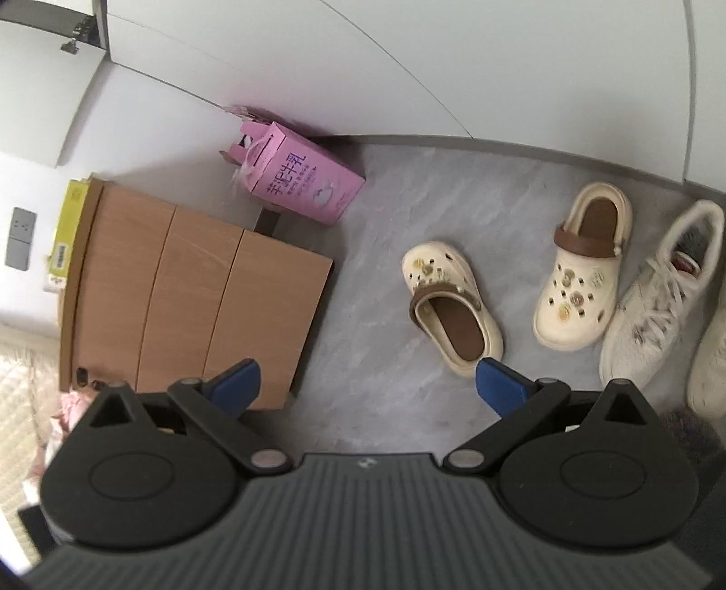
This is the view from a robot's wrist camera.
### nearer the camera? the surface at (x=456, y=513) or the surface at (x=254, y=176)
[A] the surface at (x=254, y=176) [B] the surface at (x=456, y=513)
[B]

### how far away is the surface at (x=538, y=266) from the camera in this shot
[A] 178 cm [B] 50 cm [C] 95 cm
[B]

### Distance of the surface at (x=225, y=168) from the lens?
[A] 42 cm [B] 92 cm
[B]

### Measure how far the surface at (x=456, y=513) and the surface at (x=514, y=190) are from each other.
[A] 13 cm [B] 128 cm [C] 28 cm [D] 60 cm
[D]

